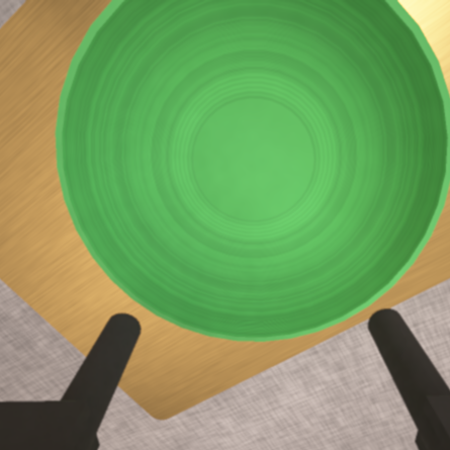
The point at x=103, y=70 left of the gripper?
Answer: yes
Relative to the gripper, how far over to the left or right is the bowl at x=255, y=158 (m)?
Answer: right: 0.002 meters
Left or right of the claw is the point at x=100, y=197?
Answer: left
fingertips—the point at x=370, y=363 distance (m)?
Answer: 0.188 meters
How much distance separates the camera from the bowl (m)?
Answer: 0.205 meters
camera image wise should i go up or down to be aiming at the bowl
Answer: up
